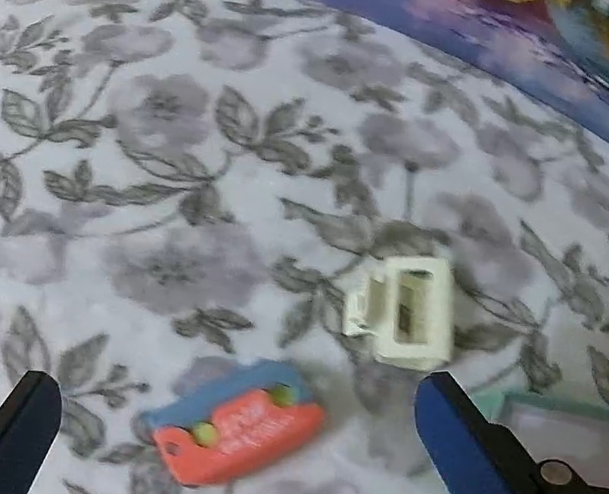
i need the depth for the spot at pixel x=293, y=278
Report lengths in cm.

23.5 centimeters

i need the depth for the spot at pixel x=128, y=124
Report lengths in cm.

26.3 centimeters

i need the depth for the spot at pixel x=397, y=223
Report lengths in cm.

24.4 centimeters

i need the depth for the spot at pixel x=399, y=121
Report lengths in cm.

29.3 centimeters

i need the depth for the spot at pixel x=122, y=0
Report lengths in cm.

31.6 centimeters

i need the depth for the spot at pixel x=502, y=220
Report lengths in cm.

27.1 centimeters

